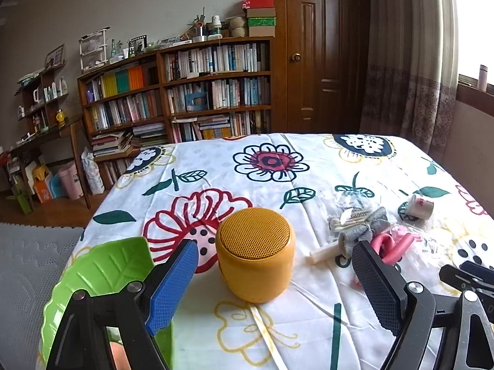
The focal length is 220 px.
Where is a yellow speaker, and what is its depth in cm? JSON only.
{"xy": [254, 239], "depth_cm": 17.4}
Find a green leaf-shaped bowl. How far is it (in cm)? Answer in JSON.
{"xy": [103, 271], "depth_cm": 19.2}
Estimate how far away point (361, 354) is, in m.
0.148
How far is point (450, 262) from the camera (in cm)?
21.9
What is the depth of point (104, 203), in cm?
32.8
